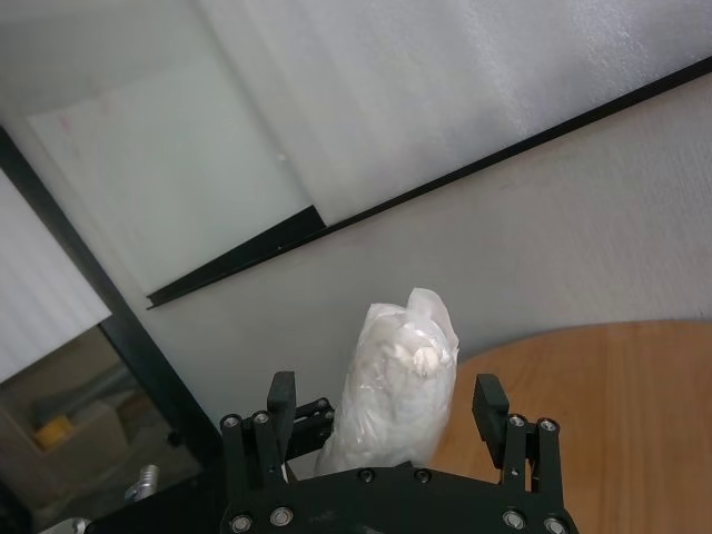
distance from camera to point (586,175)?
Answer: ~45.7 centimeters
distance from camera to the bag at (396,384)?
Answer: ~17.2 centimeters
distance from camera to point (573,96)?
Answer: ~40.7 centimeters
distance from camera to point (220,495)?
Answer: ~20.2 centimeters
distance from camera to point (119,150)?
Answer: ~120.9 centimeters
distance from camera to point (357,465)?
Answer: ~18.5 centimeters
